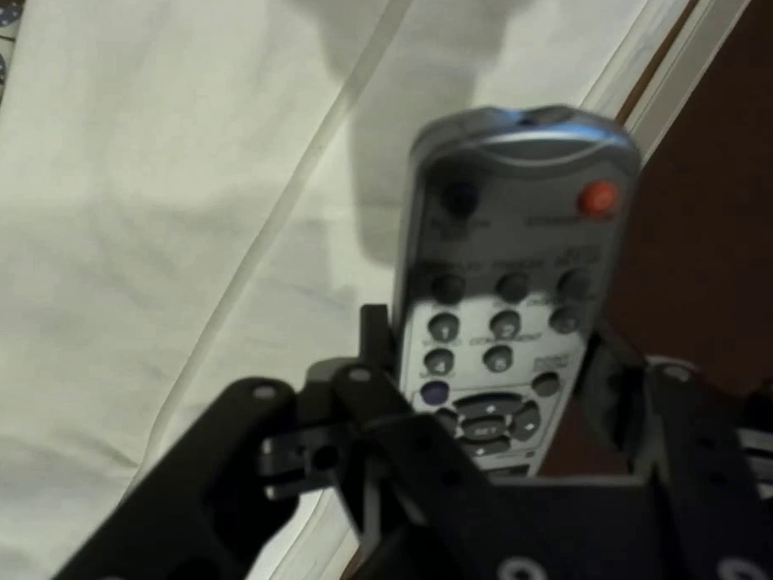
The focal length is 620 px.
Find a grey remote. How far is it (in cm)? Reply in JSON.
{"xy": [517, 234], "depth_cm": 13.0}
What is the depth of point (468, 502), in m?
0.08
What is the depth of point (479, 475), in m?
0.09
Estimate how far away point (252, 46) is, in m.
0.25
